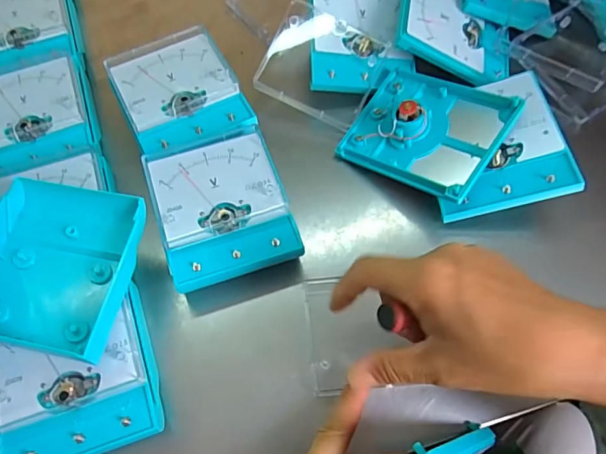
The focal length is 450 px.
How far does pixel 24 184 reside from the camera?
0.317 meters

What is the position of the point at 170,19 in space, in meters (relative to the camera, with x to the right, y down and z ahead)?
(-0.143, -0.217, 0.487)

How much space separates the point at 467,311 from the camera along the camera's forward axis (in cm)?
21.7

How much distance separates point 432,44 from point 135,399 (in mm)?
366

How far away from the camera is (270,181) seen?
350mm

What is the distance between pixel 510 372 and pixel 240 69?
368 millimetres

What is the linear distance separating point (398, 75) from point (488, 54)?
0.086 m

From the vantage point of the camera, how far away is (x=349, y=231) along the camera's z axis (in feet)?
1.212

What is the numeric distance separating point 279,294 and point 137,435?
5.53 inches

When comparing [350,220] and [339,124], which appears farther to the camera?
[339,124]

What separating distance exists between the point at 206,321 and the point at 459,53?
314 mm

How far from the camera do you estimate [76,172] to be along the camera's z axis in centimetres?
35.2

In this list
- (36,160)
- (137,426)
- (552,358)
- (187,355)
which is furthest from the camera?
(36,160)

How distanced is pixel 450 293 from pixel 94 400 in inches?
8.88

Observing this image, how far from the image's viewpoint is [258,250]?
0.330 metres

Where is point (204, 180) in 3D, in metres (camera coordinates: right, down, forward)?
(-0.078, -0.036, 0.352)

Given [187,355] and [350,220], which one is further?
[350,220]

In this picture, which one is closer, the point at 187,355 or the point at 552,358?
the point at 552,358

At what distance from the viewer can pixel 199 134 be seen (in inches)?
14.88

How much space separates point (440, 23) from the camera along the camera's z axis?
1.383ft

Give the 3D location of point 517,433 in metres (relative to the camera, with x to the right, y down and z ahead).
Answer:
(0.268, 0.263, 0.570)

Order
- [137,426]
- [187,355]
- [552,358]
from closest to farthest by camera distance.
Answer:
[552,358], [137,426], [187,355]

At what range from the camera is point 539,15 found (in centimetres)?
46.1
